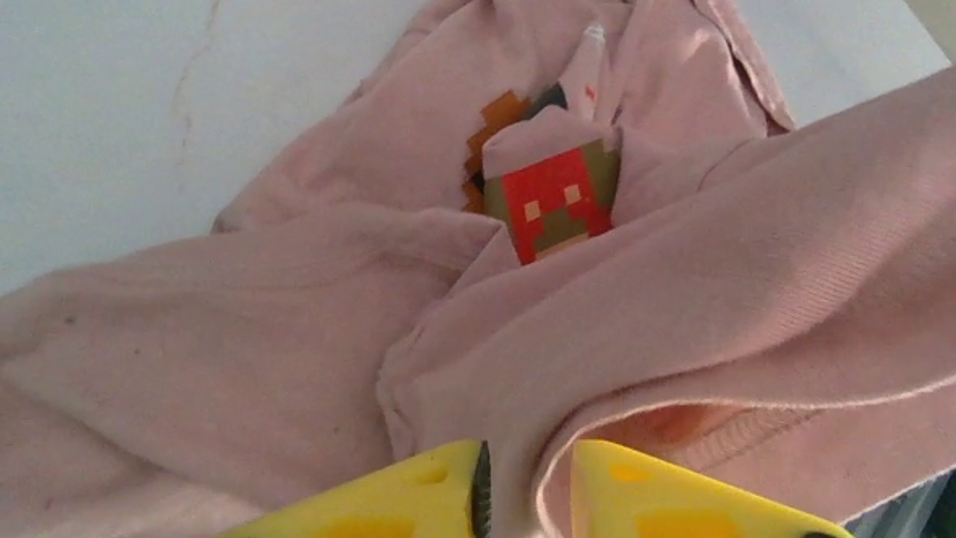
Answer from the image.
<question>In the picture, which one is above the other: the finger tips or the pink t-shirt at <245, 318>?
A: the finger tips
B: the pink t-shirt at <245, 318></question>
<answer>B</answer>
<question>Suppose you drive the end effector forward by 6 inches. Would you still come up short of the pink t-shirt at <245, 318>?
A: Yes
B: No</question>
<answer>B</answer>
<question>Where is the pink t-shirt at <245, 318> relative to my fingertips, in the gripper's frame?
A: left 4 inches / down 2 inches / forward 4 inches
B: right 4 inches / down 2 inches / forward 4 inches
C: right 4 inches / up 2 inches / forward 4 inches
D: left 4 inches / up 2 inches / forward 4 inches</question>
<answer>A</answer>
